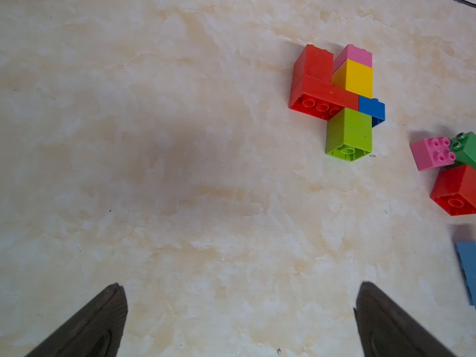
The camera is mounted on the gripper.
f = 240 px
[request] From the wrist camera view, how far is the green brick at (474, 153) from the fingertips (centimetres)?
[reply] 32.4 cm
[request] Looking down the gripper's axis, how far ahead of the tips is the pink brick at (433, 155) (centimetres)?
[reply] 18.5 cm
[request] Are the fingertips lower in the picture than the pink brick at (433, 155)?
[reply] Yes
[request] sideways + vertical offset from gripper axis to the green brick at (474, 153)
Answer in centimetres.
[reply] Right: 26.6 cm; down: 2.8 cm
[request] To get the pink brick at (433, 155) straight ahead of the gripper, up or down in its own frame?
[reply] Down
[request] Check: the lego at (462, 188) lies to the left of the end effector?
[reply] No
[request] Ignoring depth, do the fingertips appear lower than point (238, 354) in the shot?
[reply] No
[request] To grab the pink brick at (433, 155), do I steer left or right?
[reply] Right
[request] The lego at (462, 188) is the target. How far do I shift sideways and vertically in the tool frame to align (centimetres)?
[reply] Right: 23.5 cm; down: 5.0 cm
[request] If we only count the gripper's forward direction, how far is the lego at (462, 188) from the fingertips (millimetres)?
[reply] 152 mm
